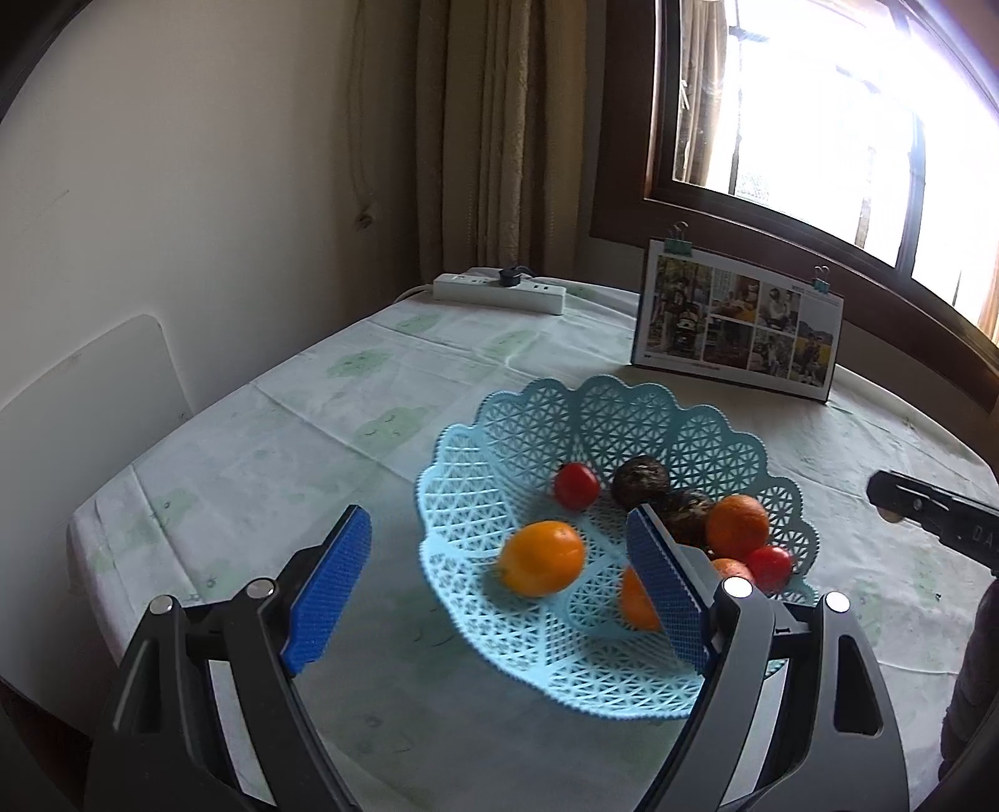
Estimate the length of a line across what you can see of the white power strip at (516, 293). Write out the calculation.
Physical span ~ 18.7 cm
Edges: (433, 283), (564, 299)
Apparent span = sqrt((564 - 433)**2 + (299 - 283)**2) = 132 px
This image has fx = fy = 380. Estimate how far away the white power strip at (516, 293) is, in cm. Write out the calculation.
Distance from the camera = focal length * physical span / apparent span = 380 * 18.7 / 132 = 53.8 cm
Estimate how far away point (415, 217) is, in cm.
82.7
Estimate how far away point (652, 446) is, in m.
0.253
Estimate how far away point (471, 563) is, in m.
0.177
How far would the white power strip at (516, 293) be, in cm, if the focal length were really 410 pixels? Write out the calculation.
Distance from the camera = focal length * physical span / apparent span = 410 * 18.7 / 132 = 58.1 cm
